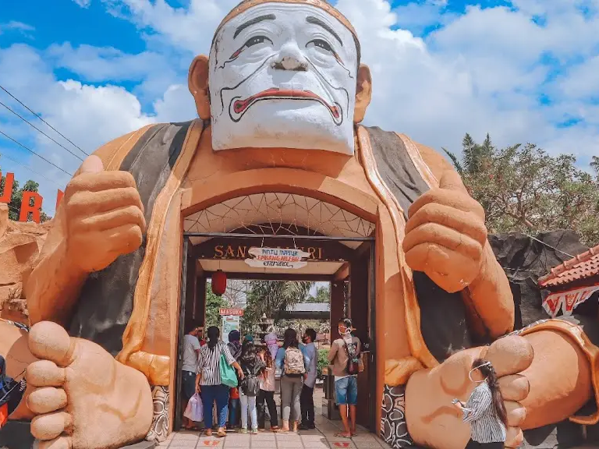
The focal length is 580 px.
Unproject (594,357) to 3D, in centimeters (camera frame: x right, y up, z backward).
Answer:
(272, -123, -543)

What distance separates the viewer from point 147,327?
5.44 meters

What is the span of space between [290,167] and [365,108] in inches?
52.4

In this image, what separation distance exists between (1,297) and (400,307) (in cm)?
793

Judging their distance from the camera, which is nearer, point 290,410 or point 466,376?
point 466,376

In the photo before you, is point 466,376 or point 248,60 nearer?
point 466,376

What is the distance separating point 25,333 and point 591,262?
668cm

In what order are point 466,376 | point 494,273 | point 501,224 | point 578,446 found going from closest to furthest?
point 466,376 < point 494,273 < point 578,446 < point 501,224

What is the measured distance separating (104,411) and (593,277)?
221 inches

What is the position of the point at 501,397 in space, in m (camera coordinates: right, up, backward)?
(1.31, -1.11, -3.79)

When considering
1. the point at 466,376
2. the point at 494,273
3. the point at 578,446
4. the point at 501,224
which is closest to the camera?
the point at 466,376

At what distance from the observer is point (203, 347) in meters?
6.33

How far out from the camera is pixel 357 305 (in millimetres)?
8721

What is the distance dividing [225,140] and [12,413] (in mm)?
3236

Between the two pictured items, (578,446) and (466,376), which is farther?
(578,446)

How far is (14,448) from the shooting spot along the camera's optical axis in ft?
16.9

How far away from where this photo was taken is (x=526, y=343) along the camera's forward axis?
13.0ft

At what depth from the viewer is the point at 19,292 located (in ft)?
34.2

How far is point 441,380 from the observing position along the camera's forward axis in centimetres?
490

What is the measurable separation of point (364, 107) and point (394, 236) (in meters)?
1.84

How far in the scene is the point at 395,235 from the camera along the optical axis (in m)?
5.95

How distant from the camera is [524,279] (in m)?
9.67

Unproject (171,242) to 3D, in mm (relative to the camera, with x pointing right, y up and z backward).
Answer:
(-1278, -175, -5821)
